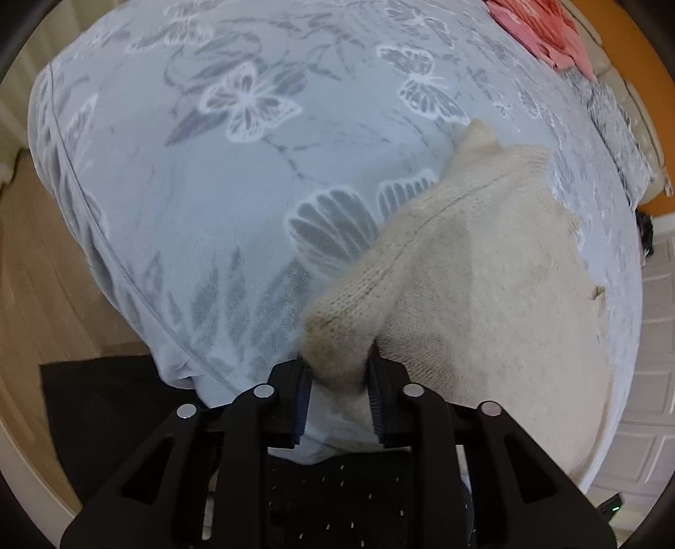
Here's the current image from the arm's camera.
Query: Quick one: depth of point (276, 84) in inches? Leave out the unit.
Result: 5.5
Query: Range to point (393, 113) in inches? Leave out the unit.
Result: 6.5
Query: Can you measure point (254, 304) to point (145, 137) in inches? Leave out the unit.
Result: 5.0
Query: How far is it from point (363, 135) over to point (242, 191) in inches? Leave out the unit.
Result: 3.4
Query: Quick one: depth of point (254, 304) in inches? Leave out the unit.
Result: 5.0
